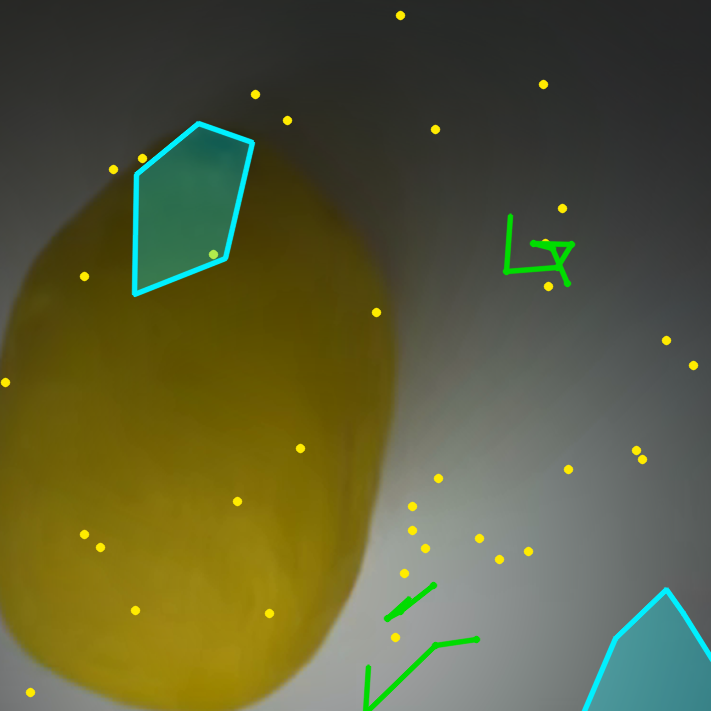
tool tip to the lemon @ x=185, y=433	1.4 inches
